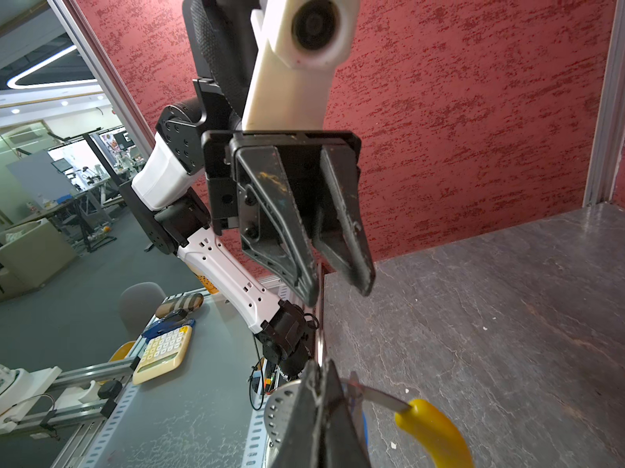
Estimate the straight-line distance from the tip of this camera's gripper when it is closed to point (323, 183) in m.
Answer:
0.101

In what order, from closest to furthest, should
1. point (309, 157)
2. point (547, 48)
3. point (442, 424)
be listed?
1. point (442, 424)
2. point (309, 157)
3. point (547, 48)

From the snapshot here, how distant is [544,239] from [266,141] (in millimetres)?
712

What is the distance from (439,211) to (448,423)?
673 millimetres

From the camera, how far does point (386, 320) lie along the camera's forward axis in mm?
568

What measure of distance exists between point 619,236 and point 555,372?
1.162 ft

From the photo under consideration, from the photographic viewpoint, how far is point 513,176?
65.0 cm

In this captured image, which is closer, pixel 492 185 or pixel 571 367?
pixel 571 367

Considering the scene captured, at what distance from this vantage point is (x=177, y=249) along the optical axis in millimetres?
450

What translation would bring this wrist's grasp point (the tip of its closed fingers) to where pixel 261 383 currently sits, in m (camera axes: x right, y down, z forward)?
(-0.105, 0.239, 0.452)

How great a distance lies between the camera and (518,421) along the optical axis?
14.43 inches

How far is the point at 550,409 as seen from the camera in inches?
14.36

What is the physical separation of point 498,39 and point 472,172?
26.2cm

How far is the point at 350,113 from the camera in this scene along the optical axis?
0.597m

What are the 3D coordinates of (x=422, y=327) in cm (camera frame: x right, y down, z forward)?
(21.9, 17.4, 52.8)

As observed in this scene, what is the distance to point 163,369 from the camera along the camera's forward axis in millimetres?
650

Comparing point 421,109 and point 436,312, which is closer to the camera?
point 436,312

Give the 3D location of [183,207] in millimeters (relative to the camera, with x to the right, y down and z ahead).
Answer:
(-220, -43, 451)

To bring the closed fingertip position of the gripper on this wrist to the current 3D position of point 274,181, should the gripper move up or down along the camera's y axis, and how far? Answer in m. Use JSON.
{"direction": "up", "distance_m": 0.073}

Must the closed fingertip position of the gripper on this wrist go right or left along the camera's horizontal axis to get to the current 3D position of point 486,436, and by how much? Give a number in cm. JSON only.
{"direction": "right", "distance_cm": 24.0}

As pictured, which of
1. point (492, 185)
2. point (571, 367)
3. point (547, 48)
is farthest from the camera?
point (492, 185)

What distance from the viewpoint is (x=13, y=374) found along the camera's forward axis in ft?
2.332

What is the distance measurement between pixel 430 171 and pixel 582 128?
0.337m

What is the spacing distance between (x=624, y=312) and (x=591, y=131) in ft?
1.314

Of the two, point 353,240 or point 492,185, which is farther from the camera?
point 492,185

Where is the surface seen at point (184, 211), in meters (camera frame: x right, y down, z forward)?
(-0.220, -0.037, 0.453)

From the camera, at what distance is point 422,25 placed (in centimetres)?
50.9
